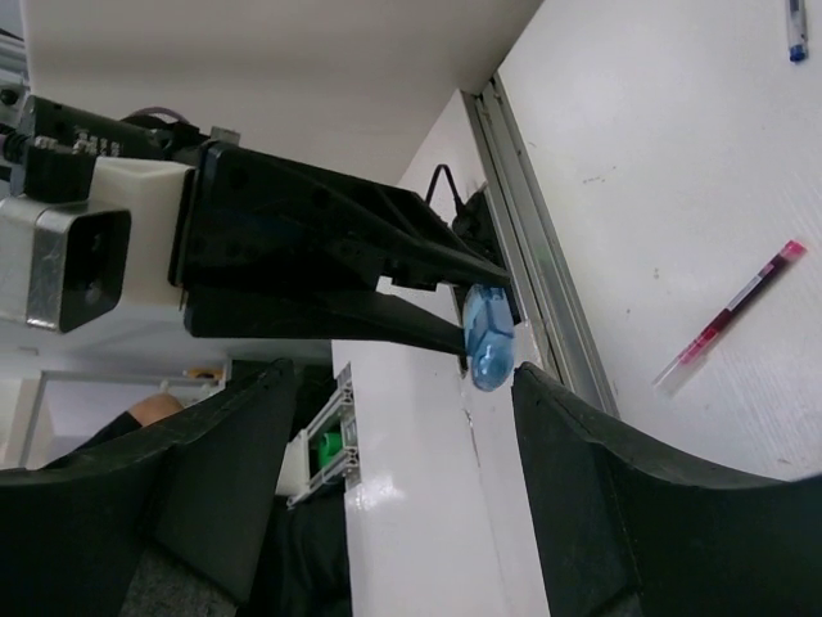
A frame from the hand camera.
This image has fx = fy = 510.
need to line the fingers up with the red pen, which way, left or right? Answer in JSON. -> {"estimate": "right"}
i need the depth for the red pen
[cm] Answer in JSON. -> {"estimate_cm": 38.1}
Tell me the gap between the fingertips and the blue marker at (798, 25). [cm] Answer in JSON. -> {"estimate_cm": 38.7}
